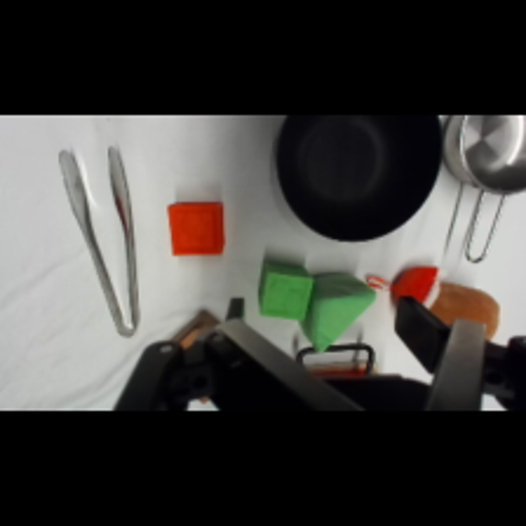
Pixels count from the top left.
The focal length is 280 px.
Question: Edge to edge, how wide is the red cube (centimetres)? Leave out the unit.
Answer: 5.7

Question: How far does the green block lie from the point of view of this shot (centimetres)? Leave out the unit.
Answer: 33.8

Question: Estimate the distance that separates the red cube at column 196, row 228 and the black bowl at column 358, row 174. I need it in centimetres. Leave out the unit.
Answer: 21.3

